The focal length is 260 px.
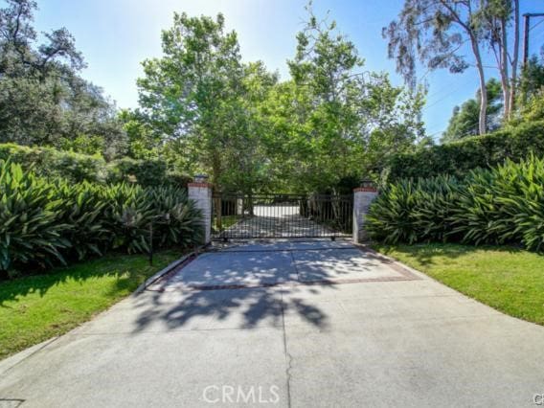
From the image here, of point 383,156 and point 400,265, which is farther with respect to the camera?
point 383,156

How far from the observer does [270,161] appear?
1025cm

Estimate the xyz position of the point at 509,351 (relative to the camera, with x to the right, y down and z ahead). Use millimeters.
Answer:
(2157, 1336, 2305)

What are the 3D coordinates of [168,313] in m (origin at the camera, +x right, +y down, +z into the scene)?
(-1.32, 1.39, 3.27)

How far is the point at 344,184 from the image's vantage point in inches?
406

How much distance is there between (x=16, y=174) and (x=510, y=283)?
26.9 ft

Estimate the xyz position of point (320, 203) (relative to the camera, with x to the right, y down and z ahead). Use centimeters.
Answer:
(230, -3, 1213)

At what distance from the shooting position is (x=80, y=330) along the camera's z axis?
9.43 feet

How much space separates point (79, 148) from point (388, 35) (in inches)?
792

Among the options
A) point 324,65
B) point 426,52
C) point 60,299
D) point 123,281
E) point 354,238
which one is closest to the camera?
point 60,299

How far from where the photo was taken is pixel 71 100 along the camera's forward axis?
72.7 feet

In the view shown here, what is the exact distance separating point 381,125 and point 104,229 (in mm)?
9687

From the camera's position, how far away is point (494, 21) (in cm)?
1336

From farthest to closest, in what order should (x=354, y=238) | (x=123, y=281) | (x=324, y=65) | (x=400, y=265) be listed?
(x=324, y=65) > (x=354, y=238) > (x=400, y=265) > (x=123, y=281)

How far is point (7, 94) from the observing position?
13.5 metres

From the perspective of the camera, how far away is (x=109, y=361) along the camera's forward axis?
232 cm

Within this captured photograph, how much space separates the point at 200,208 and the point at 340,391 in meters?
5.92

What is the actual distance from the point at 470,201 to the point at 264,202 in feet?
19.2

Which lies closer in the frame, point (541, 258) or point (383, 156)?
point (541, 258)

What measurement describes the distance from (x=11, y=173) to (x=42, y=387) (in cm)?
468

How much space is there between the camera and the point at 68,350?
2505mm

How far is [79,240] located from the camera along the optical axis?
16.4 ft

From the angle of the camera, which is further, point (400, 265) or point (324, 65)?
point (324, 65)
